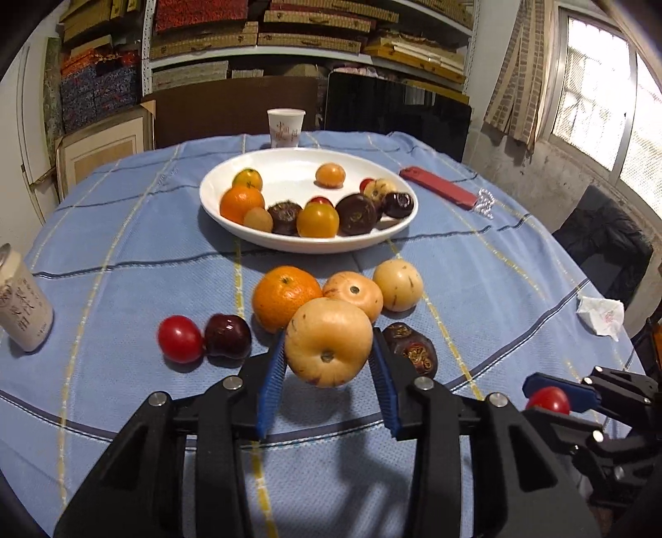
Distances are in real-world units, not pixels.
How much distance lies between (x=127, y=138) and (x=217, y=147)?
87.7cm

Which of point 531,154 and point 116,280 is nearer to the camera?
point 116,280

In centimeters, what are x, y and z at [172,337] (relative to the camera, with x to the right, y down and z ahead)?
(-9.5, 4.0, 13.3)

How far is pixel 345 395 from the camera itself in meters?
0.147

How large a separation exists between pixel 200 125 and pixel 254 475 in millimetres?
1316

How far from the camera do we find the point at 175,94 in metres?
0.821

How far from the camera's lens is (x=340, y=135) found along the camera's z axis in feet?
1.881

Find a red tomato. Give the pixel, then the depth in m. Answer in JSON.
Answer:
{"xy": [180, 339], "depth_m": 0.134}

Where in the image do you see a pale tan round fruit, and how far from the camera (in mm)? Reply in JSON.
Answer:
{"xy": [328, 343], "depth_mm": 99}

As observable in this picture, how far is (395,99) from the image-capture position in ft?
3.615

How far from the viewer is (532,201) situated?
110.1 centimetres

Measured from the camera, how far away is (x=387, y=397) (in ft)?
0.255

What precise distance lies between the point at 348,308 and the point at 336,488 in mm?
104

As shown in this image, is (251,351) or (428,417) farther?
(251,351)

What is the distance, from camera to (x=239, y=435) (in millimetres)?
63

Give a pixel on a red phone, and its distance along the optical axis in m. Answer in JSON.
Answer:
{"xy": [440, 187], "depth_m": 0.401}

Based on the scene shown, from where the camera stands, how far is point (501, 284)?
240 millimetres

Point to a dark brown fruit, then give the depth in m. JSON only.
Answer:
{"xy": [411, 349], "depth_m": 0.152}

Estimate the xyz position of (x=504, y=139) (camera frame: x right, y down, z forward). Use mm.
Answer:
(1116, -839, 1146)

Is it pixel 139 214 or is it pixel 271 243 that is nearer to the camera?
pixel 271 243

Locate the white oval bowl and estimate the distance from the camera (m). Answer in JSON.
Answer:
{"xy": [265, 240], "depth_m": 0.198}

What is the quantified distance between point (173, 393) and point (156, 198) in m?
0.288

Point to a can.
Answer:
[21, 301]
